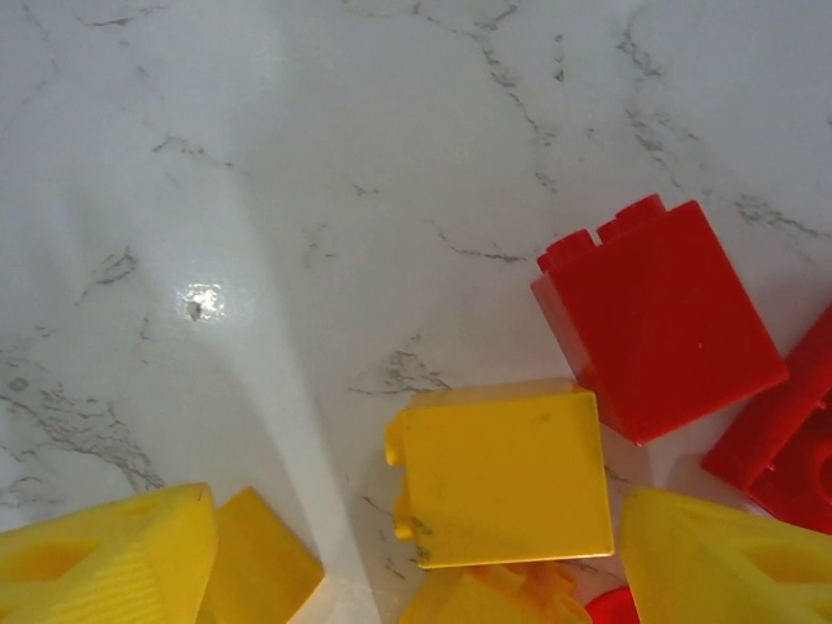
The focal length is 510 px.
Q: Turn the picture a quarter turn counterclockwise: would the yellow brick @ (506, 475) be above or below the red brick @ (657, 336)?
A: below
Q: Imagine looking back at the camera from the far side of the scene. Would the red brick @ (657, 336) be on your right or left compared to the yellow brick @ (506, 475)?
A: left
